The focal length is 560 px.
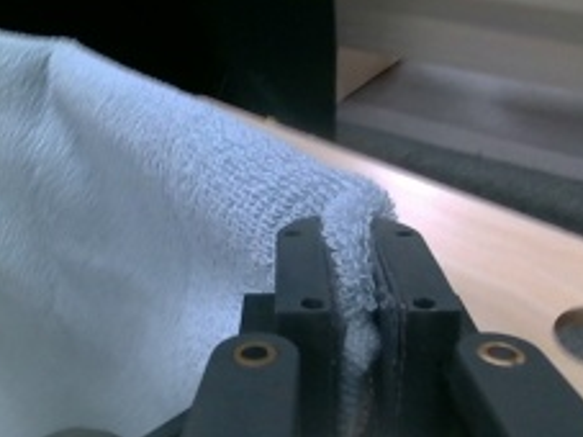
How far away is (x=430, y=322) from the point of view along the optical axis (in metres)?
0.08

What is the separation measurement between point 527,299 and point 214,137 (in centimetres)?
30.4

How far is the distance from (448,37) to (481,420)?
5.288ft

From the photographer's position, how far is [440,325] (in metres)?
0.08

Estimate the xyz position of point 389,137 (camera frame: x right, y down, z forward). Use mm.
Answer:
(314, -260, 1804)

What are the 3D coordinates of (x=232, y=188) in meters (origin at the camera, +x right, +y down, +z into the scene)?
(-0.015, -0.007, 0.142)

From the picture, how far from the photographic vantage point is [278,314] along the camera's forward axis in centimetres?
7.6

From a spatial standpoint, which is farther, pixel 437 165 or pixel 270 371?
pixel 437 165

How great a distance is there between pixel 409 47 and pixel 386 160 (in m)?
0.33

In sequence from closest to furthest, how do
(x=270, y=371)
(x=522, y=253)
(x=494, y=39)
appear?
(x=270, y=371), (x=522, y=253), (x=494, y=39)

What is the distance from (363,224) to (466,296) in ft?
1.02

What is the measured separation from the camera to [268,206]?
13.1 cm

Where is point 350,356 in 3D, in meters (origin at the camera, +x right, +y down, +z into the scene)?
(0.009, 0.022, 0.087)

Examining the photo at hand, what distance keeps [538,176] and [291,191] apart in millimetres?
1559

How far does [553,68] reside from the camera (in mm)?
1391

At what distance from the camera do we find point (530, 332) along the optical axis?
36.4 centimetres

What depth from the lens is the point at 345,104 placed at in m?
2.01

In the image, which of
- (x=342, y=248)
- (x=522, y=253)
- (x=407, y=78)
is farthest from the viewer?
(x=407, y=78)

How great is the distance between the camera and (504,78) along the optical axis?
149.1 cm

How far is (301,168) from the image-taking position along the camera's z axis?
0.14m

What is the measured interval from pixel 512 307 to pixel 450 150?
54.62 inches

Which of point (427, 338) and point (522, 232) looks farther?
point (522, 232)

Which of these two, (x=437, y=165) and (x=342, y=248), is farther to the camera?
(x=437, y=165)
